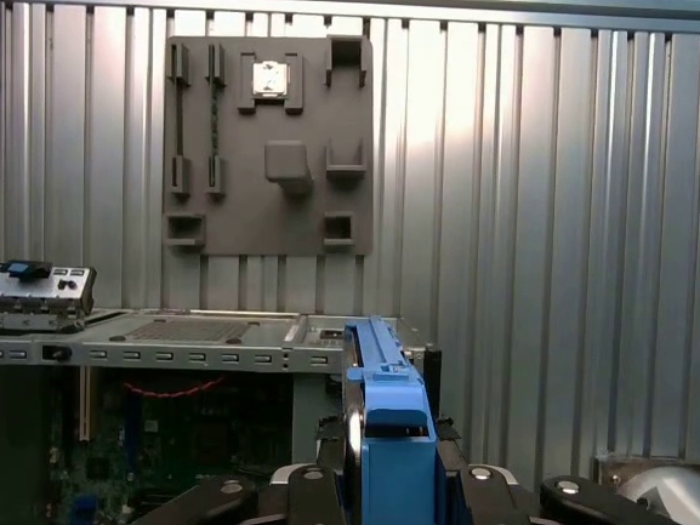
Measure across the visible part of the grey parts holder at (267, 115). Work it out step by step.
Actual span: about 21.4 cm
Opposite edges: (268, 38), (268, 254)
Span in pixels = 254 - 38 = 216 px
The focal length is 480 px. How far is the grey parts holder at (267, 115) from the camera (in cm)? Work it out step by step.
Depth = focal length * actual span / span in pixels = 480 * 21.4 / 216 = 47.6 cm
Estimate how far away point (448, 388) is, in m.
0.501
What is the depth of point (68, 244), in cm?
48.3
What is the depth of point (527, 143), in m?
0.498
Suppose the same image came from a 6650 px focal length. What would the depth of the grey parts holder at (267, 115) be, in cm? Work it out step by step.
Depth = focal length * actual span / span in pixels = 6650 * 21.4 / 216 = 658.8 cm
